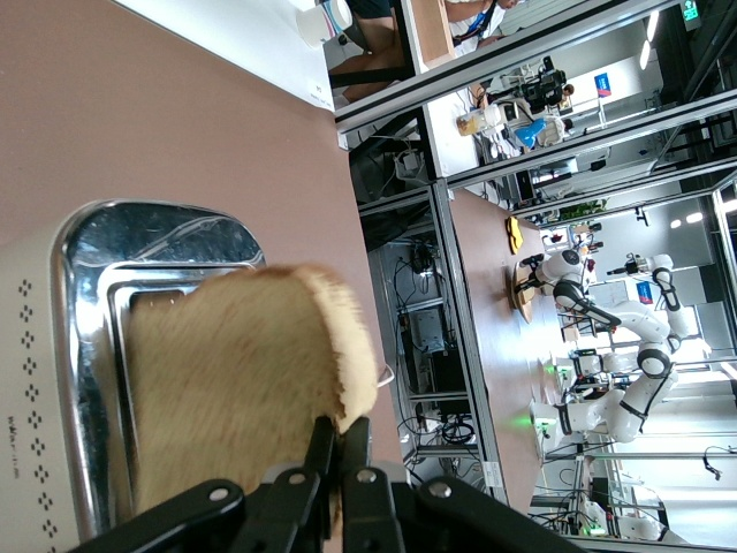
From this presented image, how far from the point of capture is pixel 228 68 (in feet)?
1.96

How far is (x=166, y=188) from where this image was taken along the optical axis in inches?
18.64

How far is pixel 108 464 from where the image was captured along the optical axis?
202 mm

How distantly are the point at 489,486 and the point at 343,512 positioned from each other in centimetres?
142.7

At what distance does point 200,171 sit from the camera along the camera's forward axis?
1.707ft

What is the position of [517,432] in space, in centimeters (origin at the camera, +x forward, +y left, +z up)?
(157.3, -51.9, -54.7)

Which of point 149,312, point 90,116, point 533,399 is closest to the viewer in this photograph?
point 149,312

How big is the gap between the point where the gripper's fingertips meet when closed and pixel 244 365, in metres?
0.05

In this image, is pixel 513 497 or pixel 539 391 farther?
pixel 539 391

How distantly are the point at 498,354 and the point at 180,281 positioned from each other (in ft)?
4.65

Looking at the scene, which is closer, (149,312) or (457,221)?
(149,312)

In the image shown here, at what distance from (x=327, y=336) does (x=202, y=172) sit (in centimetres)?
43.7

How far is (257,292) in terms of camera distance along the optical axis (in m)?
0.17

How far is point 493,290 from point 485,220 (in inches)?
11.60

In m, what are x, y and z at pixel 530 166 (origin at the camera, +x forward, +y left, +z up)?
(1.302, -0.466, 0.328)

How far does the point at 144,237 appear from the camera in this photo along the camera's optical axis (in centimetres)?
24.0

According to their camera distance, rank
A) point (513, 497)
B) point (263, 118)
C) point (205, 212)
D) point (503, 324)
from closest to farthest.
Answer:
point (205, 212)
point (263, 118)
point (513, 497)
point (503, 324)

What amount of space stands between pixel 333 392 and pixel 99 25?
1.594 feet

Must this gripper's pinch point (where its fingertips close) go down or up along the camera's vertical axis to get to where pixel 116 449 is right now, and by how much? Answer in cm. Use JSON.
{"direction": "down", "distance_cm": 2.0}

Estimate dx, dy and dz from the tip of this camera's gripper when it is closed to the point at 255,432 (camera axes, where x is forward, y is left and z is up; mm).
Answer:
(3, 33, 2)

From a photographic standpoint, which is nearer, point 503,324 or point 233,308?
point 233,308

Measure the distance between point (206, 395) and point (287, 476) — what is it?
0.08m

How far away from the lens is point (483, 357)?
4.521 feet

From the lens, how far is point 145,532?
0.312ft

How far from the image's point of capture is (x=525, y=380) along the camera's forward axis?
1835 millimetres

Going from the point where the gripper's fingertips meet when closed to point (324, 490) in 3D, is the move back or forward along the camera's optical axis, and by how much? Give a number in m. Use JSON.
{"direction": "back", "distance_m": 0.040}

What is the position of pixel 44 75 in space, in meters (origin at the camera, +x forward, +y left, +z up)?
(0.385, 0.285, 0.177)
